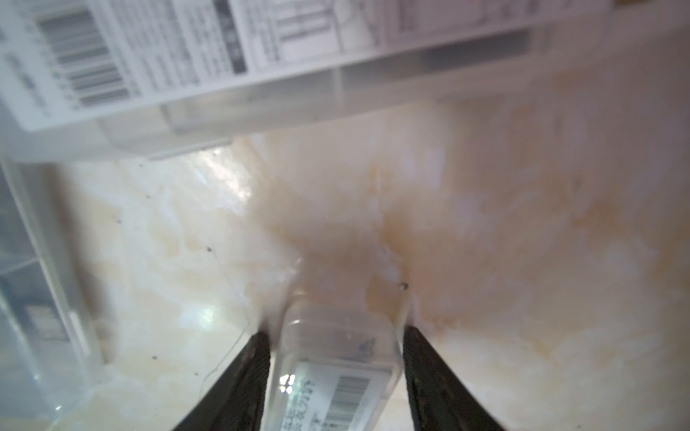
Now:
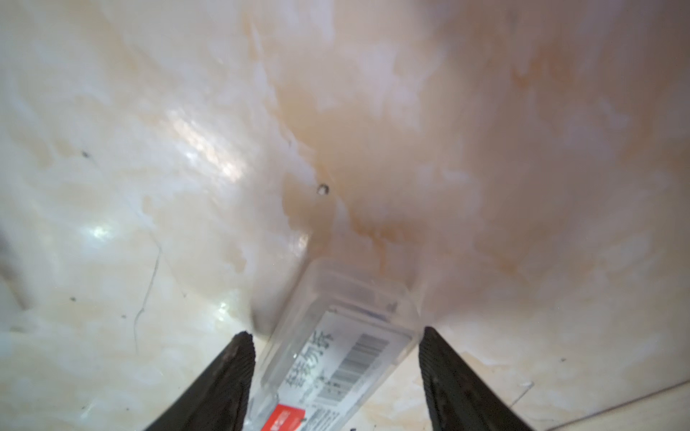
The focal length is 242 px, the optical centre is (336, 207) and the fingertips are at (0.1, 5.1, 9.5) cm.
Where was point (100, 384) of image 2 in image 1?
[154, 430]
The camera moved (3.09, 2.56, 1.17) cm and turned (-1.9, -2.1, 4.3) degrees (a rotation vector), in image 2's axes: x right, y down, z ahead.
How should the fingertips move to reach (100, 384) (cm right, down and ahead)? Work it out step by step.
Match in image 1: (154, 430)
Lens distortion: small
With the camera's turn undone = (154, 430) rotated by (1.9, 2.1, -4.3) degrees = (188, 422)
Parallax in x = 188 - 100 = 88 px
Pixels from centre = 188 - 336 = -148 px
Depth = (focal length * move right - pixels from centre * move ahead) / parallax = (242 * 3.09 - (-148) * 1.17) / 88 = (747.78 - (-173.16)) / 88 = 920.94 / 88 = 10.5 cm
Right of the camera ≈ -10.3 cm
Down from the camera ≈ 7.2 cm
Offset = (right, down, depth) - fingertips = (-10.3, 7.2, 10.5) - (0.1, 5.1, 9.5) = (-10.4, 2.1, 1.0) cm
Between the fingers? no
